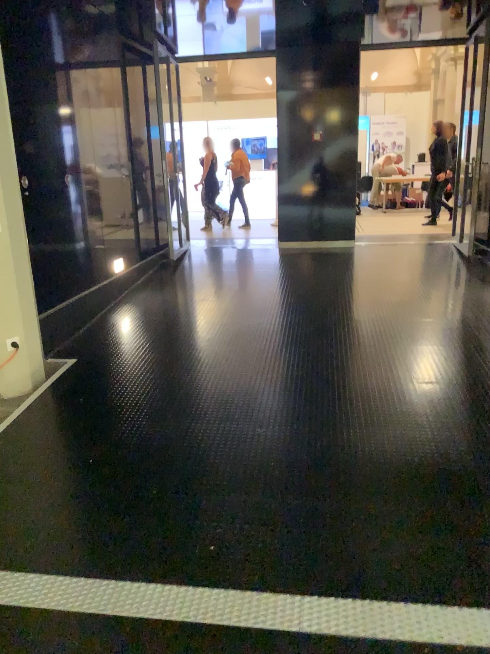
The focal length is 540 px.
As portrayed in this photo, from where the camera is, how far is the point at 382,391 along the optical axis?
3439 millimetres

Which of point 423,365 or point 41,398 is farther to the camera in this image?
point 423,365

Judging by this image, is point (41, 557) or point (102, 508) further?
point (102, 508)

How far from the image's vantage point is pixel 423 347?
4102mm

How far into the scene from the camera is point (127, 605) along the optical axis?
194 cm

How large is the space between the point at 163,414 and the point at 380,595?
1.71 meters

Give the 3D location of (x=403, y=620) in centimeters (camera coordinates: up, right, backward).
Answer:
(-99, 53, -182)

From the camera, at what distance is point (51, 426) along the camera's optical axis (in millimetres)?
3145

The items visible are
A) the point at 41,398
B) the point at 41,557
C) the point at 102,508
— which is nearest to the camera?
the point at 41,557

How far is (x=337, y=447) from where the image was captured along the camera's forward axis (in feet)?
9.37

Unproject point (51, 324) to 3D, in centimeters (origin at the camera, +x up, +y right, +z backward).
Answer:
(1, -168, -467)

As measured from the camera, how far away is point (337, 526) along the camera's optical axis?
229 centimetres

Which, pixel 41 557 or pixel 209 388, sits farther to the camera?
pixel 209 388

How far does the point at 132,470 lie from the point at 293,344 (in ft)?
6.14

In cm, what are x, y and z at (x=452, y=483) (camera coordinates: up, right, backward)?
(-73, 96, -253)

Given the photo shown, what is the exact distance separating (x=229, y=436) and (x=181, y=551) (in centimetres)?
88

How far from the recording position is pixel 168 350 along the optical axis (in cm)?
427

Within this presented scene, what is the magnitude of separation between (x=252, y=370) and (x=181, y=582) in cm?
193

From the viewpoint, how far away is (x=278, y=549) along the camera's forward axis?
85.5 inches

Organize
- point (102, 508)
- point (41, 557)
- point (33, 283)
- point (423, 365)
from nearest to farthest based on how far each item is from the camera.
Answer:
point (41, 557) < point (102, 508) < point (423, 365) < point (33, 283)

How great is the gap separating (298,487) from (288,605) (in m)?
0.69

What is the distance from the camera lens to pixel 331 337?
4.35 m

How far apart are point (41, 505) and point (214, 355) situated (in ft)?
6.19
